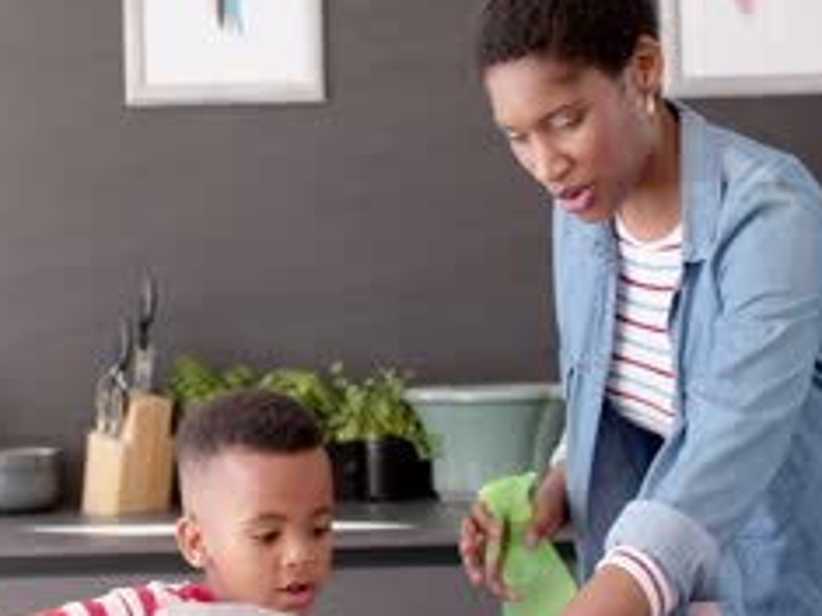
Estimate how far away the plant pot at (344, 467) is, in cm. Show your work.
Edges: (344, 441), (353, 501)
True span ≈ 10.5 cm
Apparent span = √((353 − 344)² + (501 − 441)²) = 61 px
Focal length ≈ 2070 px
Depth = focal length × true span ÷ apparent span = 2070 × 10.5 ÷ 61 = 356.3 cm
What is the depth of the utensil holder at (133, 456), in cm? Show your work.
Edges: (133, 395), (133, 516)
True span ≈ 20.1 cm
Apparent span = 516 − 395 = 121 px
Depth = focal length × true span ÷ apparent span = 2070 × 20.1 ÷ 121 = 343.9 cm
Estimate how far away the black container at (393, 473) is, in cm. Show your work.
Edges: (364, 469), (430, 469)
True span ≈ 11.3 cm
Apparent span = 430 − 364 = 66 px
Depth = focal length × true span ÷ apparent span = 2070 × 11.3 ÷ 66 = 354.4 cm
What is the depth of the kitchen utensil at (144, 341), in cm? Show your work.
Edges: (145, 277), (143, 393)
True span ≈ 20.0 cm
Apparent span = √((145 − 143)² + (393 − 277)²) = 116 px
Depth = focal length × true span ÷ apparent span = 2070 × 20.0 ÷ 116 = 356.9 cm
